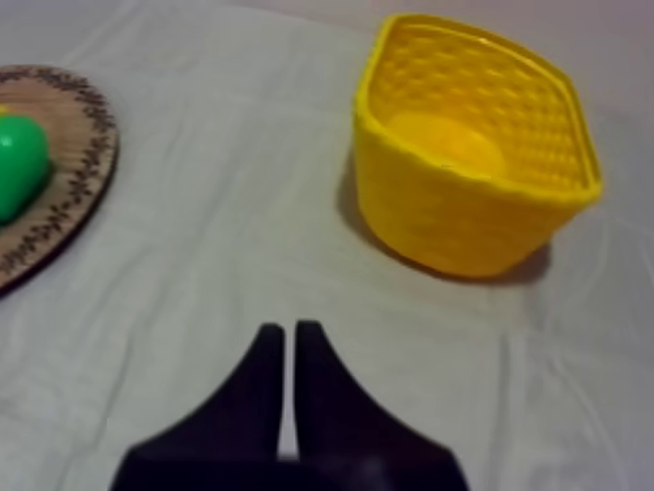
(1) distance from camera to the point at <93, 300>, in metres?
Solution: Somewhere near 0.313 m.
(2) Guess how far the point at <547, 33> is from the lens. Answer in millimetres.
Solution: Estimated at 564 mm.
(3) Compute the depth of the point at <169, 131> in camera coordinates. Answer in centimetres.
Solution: About 42.5 cm from the camera.
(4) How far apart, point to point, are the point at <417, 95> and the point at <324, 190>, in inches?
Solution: Close to 5.9 in.
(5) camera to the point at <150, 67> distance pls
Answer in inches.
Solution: Close to 19.0 in.
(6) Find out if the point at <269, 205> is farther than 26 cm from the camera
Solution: yes
